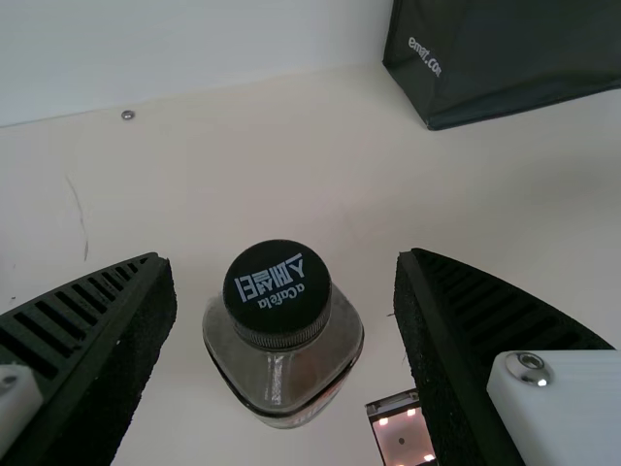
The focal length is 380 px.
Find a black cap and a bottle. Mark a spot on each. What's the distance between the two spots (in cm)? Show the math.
Black cap: pixel (277, 282), depth: about 13.9 cm
Bottle: pixel (283, 334), depth: about 12.9 cm
Gap in the image plane: about 1.7 cm
Depth gap = 13.9 - 12.9 = 1.0 cm
Total distance = sqrt(gap in the image plane^2 + depth gap^2) = sqrt(1.7^2 + 1.0^2) = 2.0 cm
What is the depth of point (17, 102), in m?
0.40
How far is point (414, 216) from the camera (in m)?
0.36
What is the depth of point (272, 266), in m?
0.14
